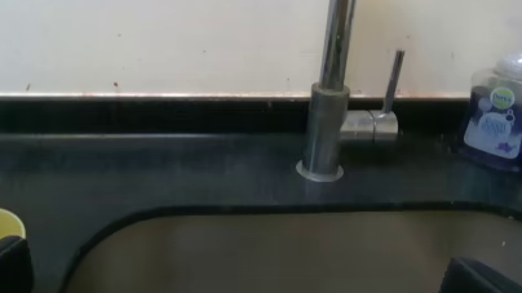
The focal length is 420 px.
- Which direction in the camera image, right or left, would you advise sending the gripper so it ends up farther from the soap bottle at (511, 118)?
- Left.
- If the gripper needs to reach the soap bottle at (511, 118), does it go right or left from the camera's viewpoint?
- Right.
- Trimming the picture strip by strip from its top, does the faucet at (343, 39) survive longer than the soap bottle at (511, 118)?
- No.
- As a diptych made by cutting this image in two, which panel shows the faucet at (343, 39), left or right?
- Right.
